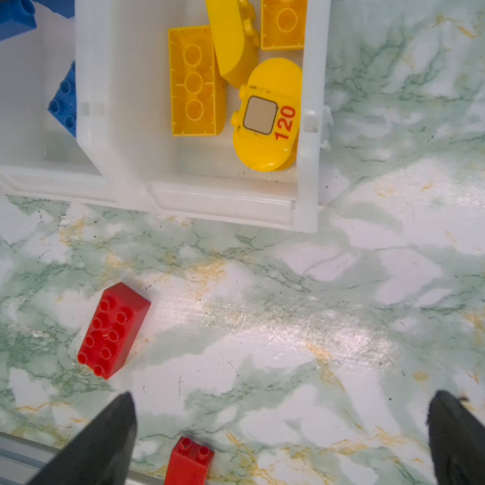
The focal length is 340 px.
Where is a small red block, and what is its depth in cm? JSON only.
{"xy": [123, 306], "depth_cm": 26.1}
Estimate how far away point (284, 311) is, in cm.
25.3
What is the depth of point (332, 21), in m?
0.223
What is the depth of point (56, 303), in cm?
29.7
